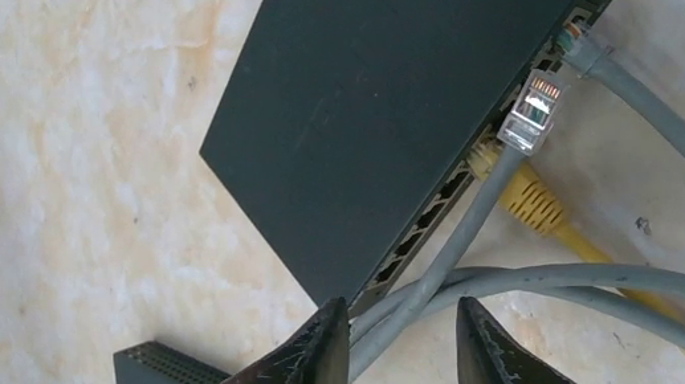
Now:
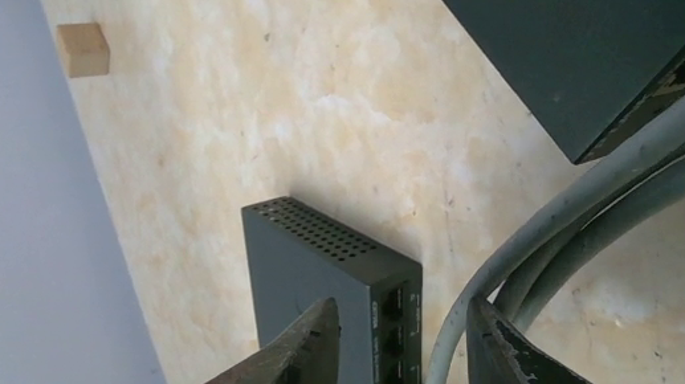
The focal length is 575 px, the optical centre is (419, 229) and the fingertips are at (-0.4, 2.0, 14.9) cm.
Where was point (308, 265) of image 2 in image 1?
out of view
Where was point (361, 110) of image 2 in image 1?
[211, 278]
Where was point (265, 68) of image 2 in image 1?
[134, 242]
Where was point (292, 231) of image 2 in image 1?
[158, 370]
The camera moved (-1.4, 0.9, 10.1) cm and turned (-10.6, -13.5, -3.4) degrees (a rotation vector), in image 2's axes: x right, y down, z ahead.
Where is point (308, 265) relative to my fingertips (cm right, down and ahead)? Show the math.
Same point in image 1: out of view, so can't triangulate
Depth by eye ≈ 22.7 cm
Right of the camera = (x − centre x) × depth ÷ focal length = (308 − 419) × 22.7 ÷ 575 = -4.4 cm
Down from the camera = (y − centre y) × depth ÷ focal length = (265 − 229) × 22.7 ÷ 575 = 1.4 cm
From the fingertips = (right, down, depth) − fingertips = (-4.4, 1.4, 22.7) − (-0.4, 2.0, 14.9) = (-4.0, -0.6, 7.8) cm
Would closing now pinch that exact spot? no
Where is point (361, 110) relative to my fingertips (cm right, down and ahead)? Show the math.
Same point in image 1: (211, 278)
Lens distortion: small
Corrected for the turn = (211, 278) rotated by (10.6, 13.5, 3.4) degrees = (355, 163)
Parallax in y = 163 − 110 = 53 px
Pixels from centre = 163 − 229 = -66 px
Depth = (focal length × move down − pixels from centre × move ahead) ÷ parallax = (575 × 0.9 − (-66) × 10.1) ÷ 53 = (517.5 − (-666.6)) ÷ 53 = 1184.1 ÷ 53 = 22.3 cm
Right of the camera = (x − centre x) × depth ÷ focal length = (361 − 419) × 22.3 ÷ 575 = -2.2 cm
Down from the camera = (y − centre y) × depth ÷ focal length = (110 − 229) × 22.3 ÷ 575 = -4.6 cm
From the fingertips = (right, down, depth) − fingertips = (-2.2, -4.6, 22.3) − (-0.4, 2.0, 14.9) = (-1.8, -6.6, 7.4) cm
Would closing now pinch that exact spot? no
